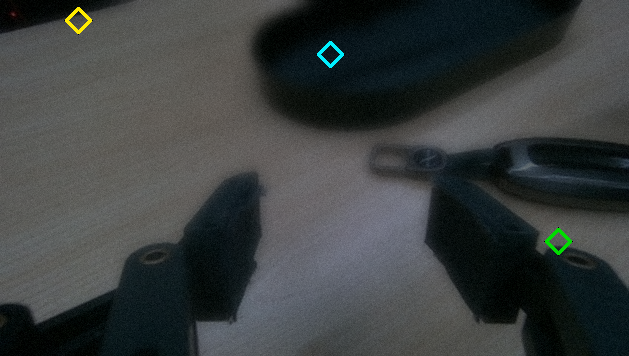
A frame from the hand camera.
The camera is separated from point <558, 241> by 15.1 cm.
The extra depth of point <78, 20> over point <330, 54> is 11.6 cm.
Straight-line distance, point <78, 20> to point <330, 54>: 34.1 cm.
